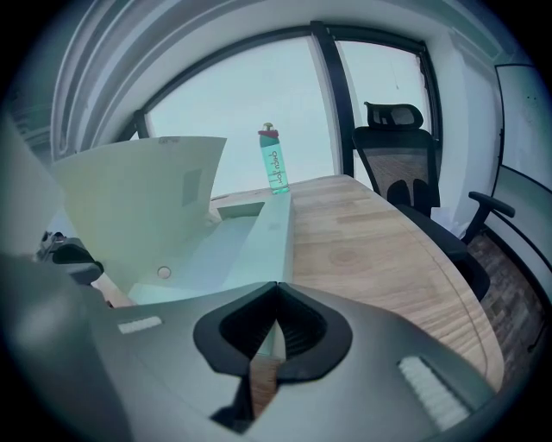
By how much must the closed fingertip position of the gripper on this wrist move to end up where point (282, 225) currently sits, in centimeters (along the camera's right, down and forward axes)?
(1.3, -4.3, 8.3)

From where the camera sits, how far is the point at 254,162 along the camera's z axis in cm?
91.3

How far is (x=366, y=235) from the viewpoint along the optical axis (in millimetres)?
216

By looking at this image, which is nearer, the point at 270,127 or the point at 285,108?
the point at 270,127

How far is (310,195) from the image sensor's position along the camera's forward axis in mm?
439

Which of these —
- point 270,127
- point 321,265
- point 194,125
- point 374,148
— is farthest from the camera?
point 194,125

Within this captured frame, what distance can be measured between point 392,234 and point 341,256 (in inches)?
4.58

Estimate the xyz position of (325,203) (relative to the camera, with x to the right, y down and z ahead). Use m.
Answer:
(0.138, -0.045, 0.363)

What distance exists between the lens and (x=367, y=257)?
0.175m

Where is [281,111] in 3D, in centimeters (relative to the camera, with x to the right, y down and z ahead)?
(2.3, -70.5, 71.6)

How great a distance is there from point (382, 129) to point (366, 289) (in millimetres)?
725

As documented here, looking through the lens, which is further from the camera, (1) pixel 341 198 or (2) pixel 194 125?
(2) pixel 194 125

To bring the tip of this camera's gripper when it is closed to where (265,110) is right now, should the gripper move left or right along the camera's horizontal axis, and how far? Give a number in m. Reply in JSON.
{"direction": "left", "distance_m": 0.080}

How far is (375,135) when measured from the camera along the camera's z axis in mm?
466

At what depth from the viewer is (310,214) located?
327mm

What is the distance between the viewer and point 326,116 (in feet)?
2.284

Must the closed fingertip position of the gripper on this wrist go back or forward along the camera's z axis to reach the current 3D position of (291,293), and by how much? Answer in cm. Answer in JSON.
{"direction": "back", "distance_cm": 2.2}

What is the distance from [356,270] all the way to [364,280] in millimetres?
20

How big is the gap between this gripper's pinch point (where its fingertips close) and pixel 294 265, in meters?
0.102

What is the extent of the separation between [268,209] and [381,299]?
0.227m

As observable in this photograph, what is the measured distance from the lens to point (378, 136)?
0.465 meters

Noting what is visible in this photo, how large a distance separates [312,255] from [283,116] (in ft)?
2.956

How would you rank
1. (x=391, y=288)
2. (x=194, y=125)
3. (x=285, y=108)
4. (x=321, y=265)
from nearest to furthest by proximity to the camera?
(x=391, y=288) → (x=321, y=265) → (x=285, y=108) → (x=194, y=125)

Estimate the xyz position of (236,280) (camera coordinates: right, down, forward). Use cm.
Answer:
(-4.4, 6.6, 12.7)

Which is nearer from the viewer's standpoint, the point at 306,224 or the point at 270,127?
the point at 306,224

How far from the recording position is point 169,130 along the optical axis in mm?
824

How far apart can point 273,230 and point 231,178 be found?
3.140 feet
